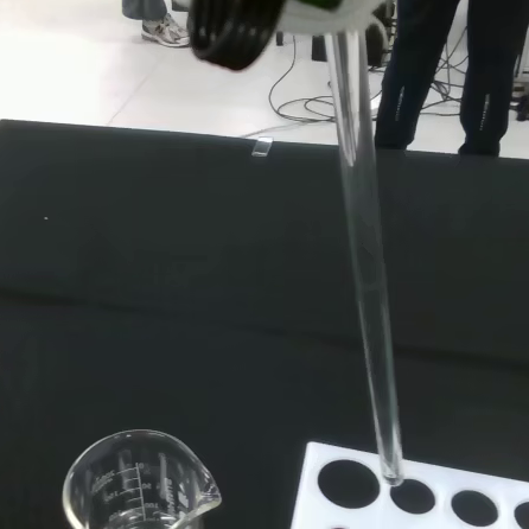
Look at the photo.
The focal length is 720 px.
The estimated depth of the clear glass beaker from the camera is 386 millimetres.
